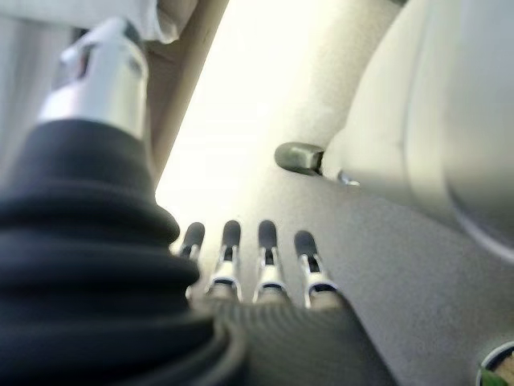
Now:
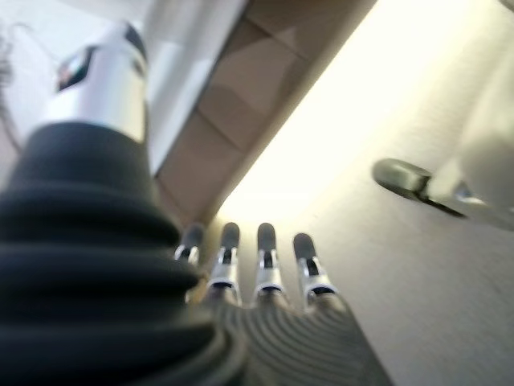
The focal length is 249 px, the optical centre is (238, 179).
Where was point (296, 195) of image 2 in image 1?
[213, 200]
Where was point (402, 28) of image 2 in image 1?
[264, 16]
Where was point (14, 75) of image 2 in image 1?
out of view
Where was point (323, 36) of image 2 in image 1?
[185, 28]
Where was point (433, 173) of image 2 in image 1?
[324, 147]
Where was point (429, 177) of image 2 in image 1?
[322, 152]
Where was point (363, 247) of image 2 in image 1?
[287, 232]
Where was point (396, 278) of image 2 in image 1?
[321, 252]
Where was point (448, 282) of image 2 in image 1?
[361, 240]
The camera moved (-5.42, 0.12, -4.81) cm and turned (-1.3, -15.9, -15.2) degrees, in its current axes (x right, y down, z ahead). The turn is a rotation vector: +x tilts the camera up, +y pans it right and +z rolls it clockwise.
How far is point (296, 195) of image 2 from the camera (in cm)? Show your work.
Same point in image 1: (213, 200)
Lens distortion: small
Without the rotation = (213, 200) rotated by (1.3, 15.9, 15.2) degrees = (278, 196)
Parallax in x = 278 − 296 = -18 px
Pixels from centre = 278 − 238 = 40 px
Depth = (focal length × move right − pixels from centre × move ahead) ÷ parallax = (249 × (-5.42) − 40 × (-4.81)) ÷ (-18) = (-1349.58 − (-192.4)) ÷ (-18) = -1157.18 ÷ (-18) = 64.3 cm
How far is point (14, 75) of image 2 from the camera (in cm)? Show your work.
Same point in image 1: out of view, so can't triangulate
Depth ≈ 67.6 cm
